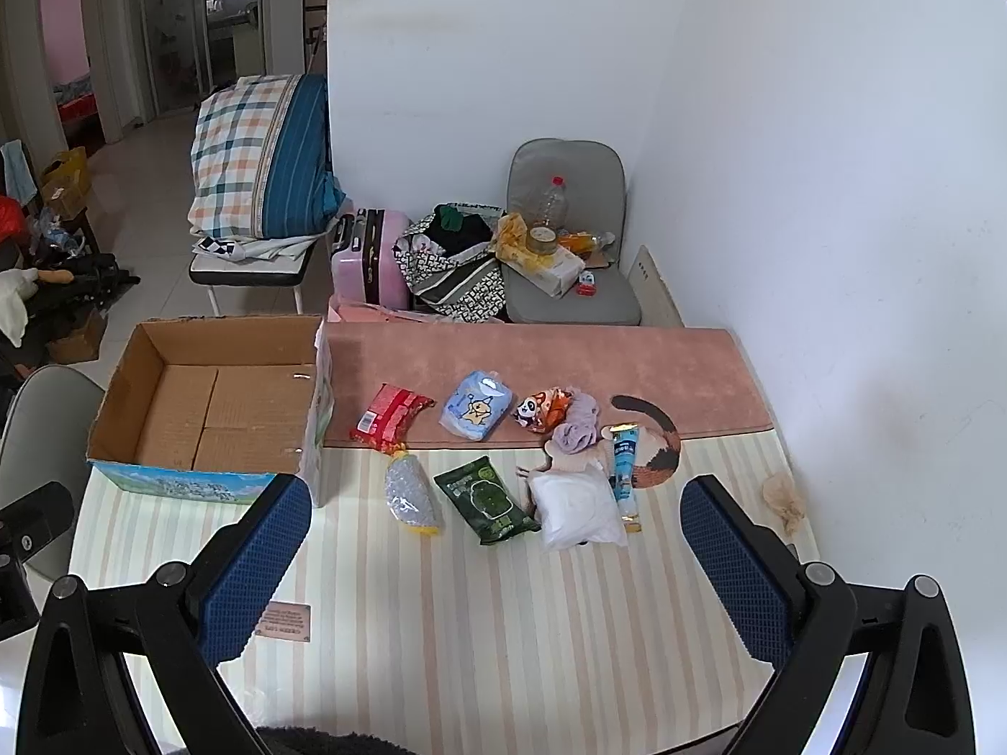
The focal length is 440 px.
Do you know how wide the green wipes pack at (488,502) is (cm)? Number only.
7.5
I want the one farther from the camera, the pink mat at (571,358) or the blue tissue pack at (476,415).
pink mat
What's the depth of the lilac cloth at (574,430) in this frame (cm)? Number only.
66.5
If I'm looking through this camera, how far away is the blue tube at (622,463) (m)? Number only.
0.655
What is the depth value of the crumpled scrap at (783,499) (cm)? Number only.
62.7
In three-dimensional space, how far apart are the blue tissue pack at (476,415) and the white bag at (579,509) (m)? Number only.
0.211
